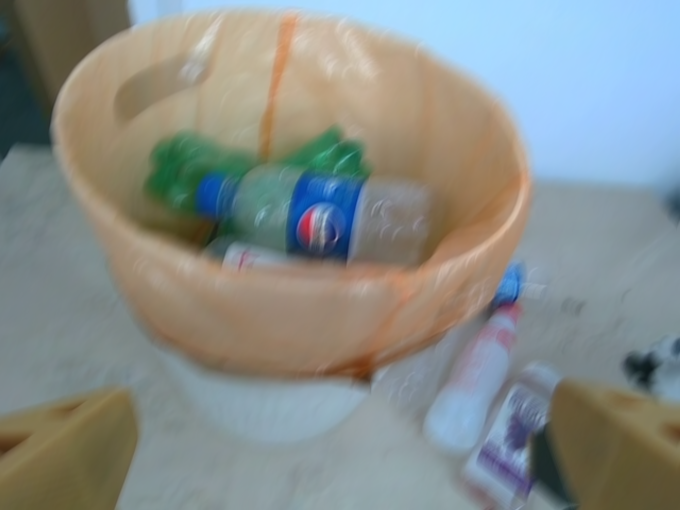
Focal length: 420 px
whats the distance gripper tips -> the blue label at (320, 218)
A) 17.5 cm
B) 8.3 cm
A) 17.5 cm
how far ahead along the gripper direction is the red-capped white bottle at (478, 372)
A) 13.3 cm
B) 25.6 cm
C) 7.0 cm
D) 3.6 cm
B) 25.6 cm
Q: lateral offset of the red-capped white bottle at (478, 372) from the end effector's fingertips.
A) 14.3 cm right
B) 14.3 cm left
A) 14.3 cm right
